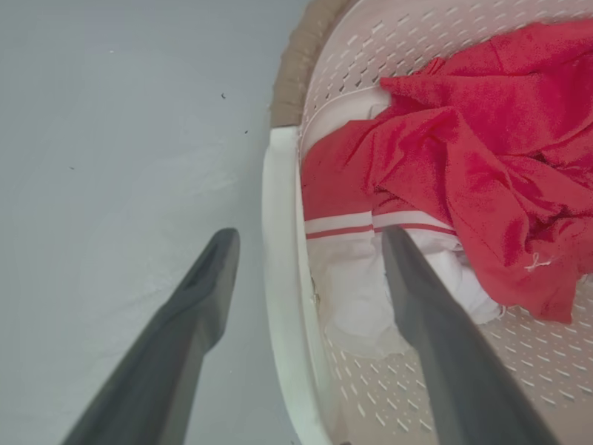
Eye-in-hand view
Prompt: For the spot at (51,409) and the spot at (497,269), which is farther from the camera?
Response: the spot at (51,409)

Prompt: The spot at (411,174) is how far from the camera? (Unit: cm)
Response: Close to 24.2 centimeters.

Prompt: Is the spot at (58,116) less than 10 centimeters out from the lens? Write 1 for yes and 0 for no.
Response: 0

Prompt: Could you estimate how far the spot at (127,37) is from the camera? (Unit: cm)
Response: The depth is 28.0 centimeters.

